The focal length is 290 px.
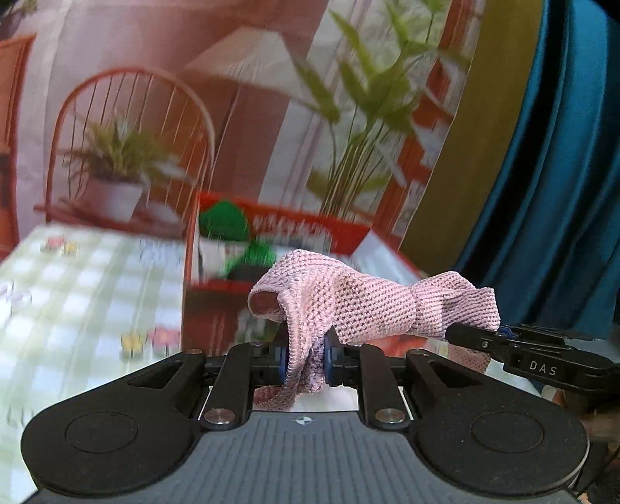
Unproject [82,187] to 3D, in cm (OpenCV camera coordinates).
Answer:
(-50.0, -16.6, 49.5)

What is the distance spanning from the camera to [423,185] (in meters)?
0.67

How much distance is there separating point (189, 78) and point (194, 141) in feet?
0.43

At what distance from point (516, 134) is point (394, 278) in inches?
26.38

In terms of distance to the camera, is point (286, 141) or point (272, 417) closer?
point (272, 417)

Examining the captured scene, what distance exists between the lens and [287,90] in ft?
1.65

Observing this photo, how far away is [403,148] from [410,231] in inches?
8.87

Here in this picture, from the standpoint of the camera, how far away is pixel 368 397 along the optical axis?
69mm

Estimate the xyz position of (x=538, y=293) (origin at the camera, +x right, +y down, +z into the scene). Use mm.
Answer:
(511, 70, 475)

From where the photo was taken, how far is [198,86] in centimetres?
46.0

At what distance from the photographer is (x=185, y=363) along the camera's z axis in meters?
0.09

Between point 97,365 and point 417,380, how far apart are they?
0.993ft

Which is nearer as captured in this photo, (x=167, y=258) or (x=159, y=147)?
(x=167, y=258)

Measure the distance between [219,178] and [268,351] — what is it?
1.754 ft

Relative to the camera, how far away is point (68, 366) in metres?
0.21

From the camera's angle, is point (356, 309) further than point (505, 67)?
No

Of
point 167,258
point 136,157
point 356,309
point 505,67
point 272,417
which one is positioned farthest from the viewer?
point 505,67

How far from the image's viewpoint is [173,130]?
0.49m

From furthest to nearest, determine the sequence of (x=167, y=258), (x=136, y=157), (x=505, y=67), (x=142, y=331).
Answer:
(x=505, y=67), (x=136, y=157), (x=167, y=258), (x=142, y=331)

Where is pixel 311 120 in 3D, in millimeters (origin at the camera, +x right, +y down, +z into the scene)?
(14, -290, 543)

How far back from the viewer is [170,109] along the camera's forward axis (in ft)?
1.54

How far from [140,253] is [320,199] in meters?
0.39

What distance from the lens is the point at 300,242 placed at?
0.47m
